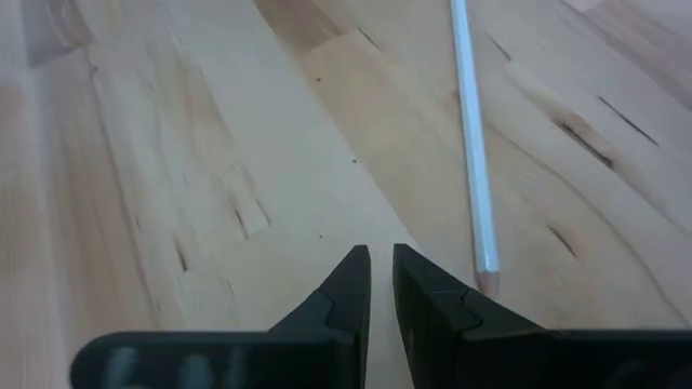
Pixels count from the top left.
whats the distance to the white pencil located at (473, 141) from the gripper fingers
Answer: about 6.6 centimeters
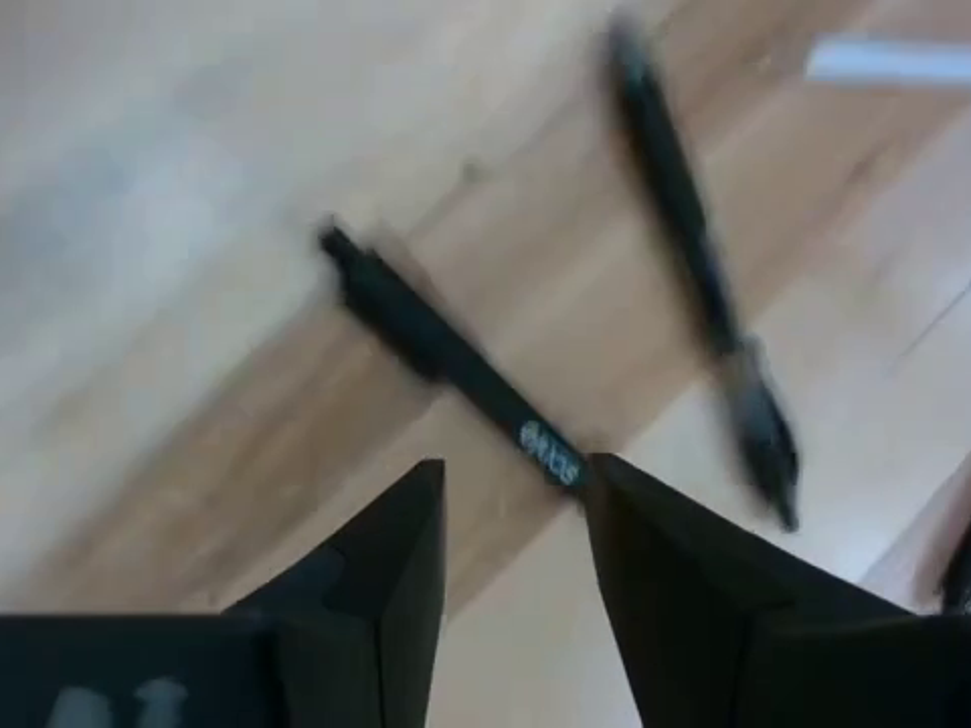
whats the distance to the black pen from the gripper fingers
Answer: about 4.7 centimeters
